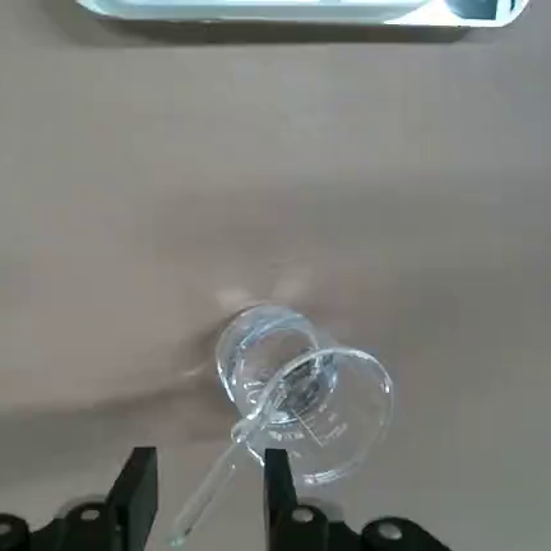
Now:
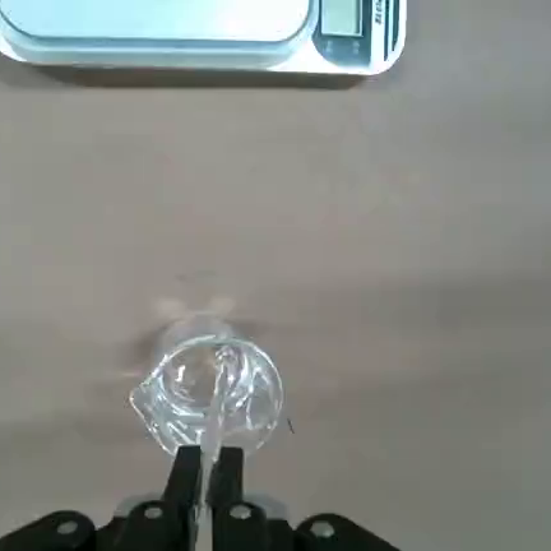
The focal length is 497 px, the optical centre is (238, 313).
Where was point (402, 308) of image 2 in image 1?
[494, 283]
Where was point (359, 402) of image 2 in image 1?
[447, 382]
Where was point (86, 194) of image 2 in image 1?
[171, 178]
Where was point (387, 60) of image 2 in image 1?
[512, 11]
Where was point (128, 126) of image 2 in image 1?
[218, 95]
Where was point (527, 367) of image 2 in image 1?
out of view
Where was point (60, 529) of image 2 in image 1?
on the gripper
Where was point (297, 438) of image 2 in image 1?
[388, 423]
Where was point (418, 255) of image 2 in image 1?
[514, 227]
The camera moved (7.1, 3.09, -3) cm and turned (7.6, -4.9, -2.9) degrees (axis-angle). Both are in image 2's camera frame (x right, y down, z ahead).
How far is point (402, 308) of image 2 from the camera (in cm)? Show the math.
In image 1: (494, 283)
Lens distortion: small
Corrected for the turn = (494, 283) rotated by (-7.6, 4.9, 2.9) degrees = (551, 364)
Disparity in x = 551 - 402 = 149 px
Pixels from centre = 551 - 238 = 313 px
Depth = (focal length * move right - pixels from centre * move ahead) / disparity = (497 * 7.1 - 313 * (-3)) / 149 = (3528.7 - (-939)) / 149 = 4467.7 / 149 = 30.0 cm
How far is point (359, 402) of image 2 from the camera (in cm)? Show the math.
In image 1: (447, 382)
Lens distortion: small
Corrected for the turn = (447, 382) rotated by (-7.6, 4.9, 2.9) degrees = (501, 468)
Disparity in x = 501 - 359 = 142 px
Pixels from centre = 501 - 238 = 263 px
Depth = (focal length * move right - pixels from centre * move ahead) / disparity = (497 * 7.1 - 263 * (-3)) / 142 = (3528.7 - (-789)) / 142 = 4317.7 / 142 = 30.4 cm
